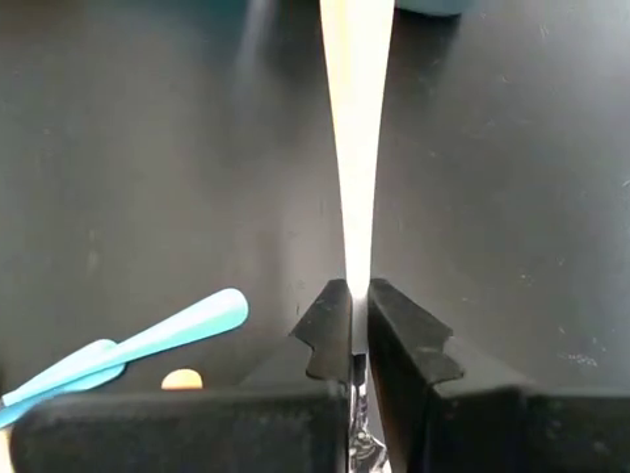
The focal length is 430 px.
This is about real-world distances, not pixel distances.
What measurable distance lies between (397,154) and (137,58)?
0.482ft

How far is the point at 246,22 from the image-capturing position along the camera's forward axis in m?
0.240

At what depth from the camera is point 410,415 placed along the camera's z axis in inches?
2.79

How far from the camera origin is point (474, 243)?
0.751 ft

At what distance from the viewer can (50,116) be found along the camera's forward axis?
0.671 feet

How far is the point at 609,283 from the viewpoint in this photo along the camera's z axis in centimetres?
23.8

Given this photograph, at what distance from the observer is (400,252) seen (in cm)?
22.0

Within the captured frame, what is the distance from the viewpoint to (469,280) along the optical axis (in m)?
0.223

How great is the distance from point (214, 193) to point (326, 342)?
0.501ft

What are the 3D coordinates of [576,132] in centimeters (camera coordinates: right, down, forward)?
(16.3, -6.5, 26.2)

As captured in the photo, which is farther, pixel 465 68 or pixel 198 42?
pixel 465 68

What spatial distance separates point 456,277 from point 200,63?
0.581ft

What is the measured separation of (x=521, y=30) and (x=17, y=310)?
1.071 feet

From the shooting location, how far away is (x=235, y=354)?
0.192m

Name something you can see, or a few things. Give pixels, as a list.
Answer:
- orange-handled utensil (355, 158)

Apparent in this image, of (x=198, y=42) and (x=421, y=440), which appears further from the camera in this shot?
(x=198, y=42)

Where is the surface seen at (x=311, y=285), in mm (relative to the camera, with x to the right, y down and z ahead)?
(-2, 24, 207)

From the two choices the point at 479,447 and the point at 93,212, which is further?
the point at 93,212
